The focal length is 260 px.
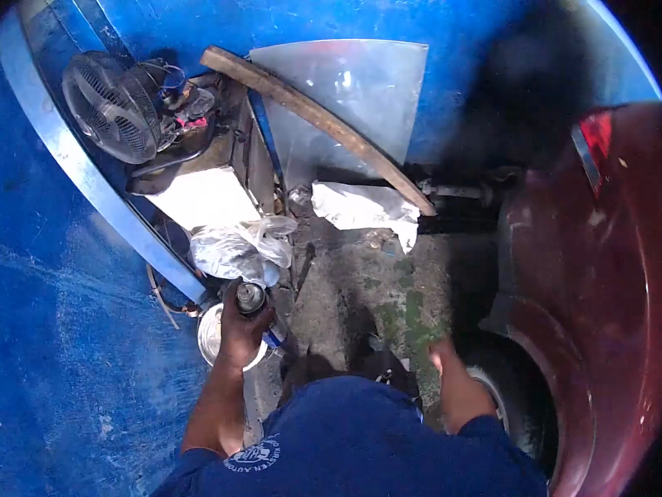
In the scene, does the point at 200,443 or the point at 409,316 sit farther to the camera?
the point at 409,316

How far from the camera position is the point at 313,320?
4.425 feet

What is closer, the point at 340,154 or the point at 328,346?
the point at 328,346

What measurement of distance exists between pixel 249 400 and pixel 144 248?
0.96 meters

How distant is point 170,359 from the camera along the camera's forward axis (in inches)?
32.66

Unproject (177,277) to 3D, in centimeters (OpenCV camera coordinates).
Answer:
(-61.7, 11.1, 88.9)

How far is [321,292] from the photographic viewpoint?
4.601 feet

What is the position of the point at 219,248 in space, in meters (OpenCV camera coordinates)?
(-0.466, -0.001, 1.001)

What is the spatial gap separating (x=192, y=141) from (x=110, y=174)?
0.953 ft

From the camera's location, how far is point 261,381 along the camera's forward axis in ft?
3.85

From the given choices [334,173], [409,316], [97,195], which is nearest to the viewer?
[97,195]

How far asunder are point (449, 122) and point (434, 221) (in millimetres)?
645

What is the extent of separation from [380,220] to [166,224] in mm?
1095

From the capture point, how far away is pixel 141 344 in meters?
0.71

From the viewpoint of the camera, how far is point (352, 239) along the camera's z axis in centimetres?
150.6

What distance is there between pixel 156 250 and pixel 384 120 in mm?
1347

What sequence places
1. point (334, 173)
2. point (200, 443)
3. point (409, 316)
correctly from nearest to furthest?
point (200, 443) → point (409, 316) → point (334, 173)

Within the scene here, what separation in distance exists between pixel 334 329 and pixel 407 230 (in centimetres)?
71.4

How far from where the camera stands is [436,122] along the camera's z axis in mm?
1171

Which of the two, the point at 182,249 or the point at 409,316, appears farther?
the point at 409,316

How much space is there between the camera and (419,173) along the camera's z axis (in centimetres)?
143.0

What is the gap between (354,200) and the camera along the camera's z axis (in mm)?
1322

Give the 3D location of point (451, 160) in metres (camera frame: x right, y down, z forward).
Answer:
(0.750, -0.543, 1.374)
